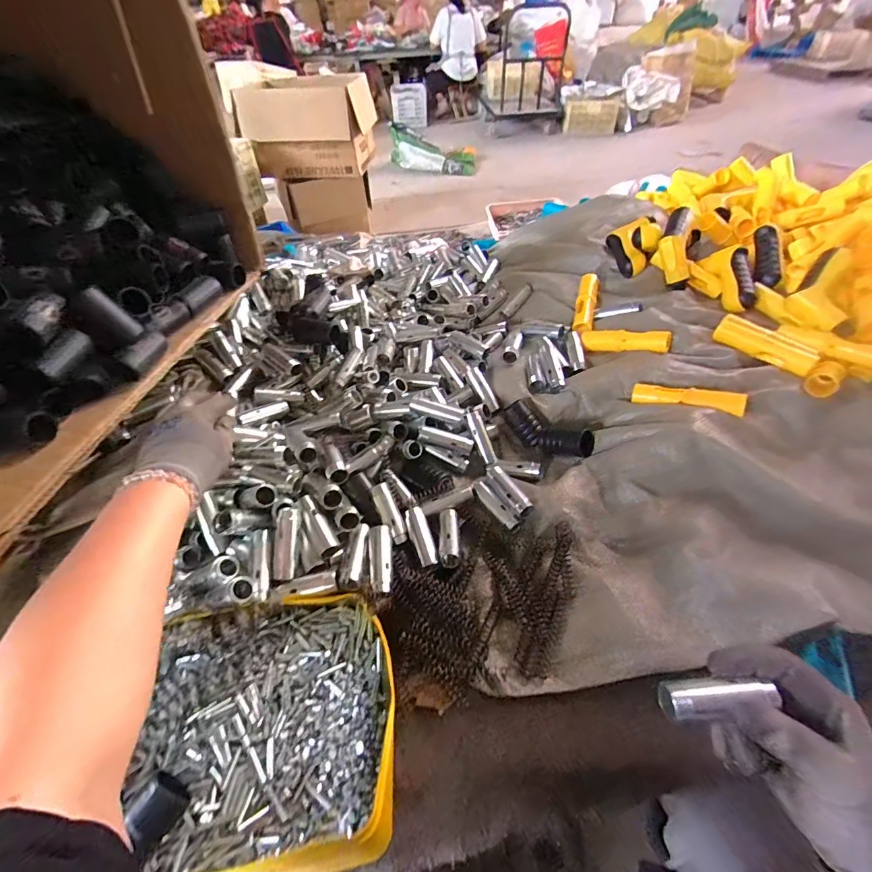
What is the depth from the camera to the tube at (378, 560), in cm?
43.2
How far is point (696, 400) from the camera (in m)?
0.511
